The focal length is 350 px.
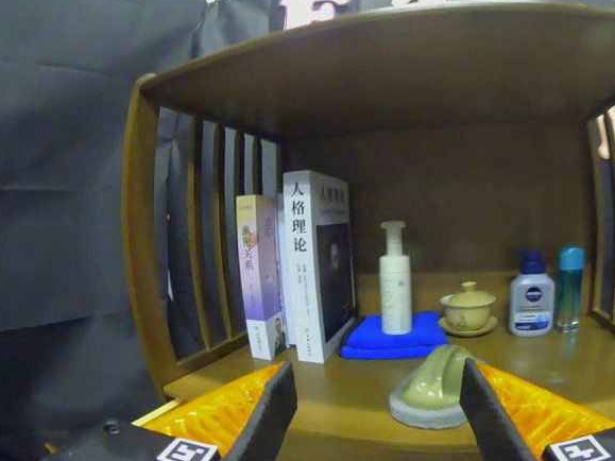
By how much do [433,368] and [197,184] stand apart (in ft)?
1.205

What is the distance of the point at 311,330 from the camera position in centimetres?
41.5

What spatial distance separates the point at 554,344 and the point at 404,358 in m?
0.205

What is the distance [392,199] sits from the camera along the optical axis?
569 mm

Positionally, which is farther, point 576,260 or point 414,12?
point 576,260

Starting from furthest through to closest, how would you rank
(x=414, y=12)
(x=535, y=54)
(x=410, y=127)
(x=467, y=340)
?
(x=410, y=127)
(x=467, y=340)
(x=535, y=54)
(x=414, y=12)

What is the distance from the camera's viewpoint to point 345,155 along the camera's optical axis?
1.979 feet

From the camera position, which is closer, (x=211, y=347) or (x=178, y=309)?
(x=211, y=347)

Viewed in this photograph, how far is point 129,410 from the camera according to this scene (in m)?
0.763

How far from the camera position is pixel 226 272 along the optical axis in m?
0.476

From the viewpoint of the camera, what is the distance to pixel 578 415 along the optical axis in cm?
6.9

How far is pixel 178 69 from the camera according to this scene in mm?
314

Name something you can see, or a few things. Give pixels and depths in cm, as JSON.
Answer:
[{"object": "wooden top board", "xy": [416, 62], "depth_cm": 29.9}, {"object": "wooden countertop", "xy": [332, 414], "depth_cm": 28.7}, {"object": "folded blue cloth", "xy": [390, 345], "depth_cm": 40.9}, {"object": "white pump bottle", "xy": [395, 282], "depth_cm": 46.6}, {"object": "slim blue bottle", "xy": [568, 289], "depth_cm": 37.2}, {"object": "lidded ceramic cup", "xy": [467, 310], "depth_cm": 42.5}]

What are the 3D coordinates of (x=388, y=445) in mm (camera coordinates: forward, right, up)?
(228, 54, -202)

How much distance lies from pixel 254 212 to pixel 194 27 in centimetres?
131.2

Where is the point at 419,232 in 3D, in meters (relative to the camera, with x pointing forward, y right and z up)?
(0.551, 0.182, -0.003)

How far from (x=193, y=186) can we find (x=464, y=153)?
16.45 inches

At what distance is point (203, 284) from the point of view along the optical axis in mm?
435
